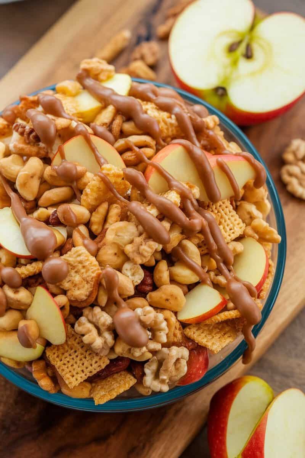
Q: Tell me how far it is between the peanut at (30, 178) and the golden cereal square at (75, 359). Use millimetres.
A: 92 millimetres
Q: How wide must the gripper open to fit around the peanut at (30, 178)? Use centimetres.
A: 1.1 centimetres
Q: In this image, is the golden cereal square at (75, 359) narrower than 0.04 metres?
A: yes
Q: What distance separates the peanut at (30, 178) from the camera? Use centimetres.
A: 36.1 centimetres
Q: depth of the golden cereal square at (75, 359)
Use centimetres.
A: 35.2 centimetres
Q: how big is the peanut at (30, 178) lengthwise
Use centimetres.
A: 2.1 centimetres
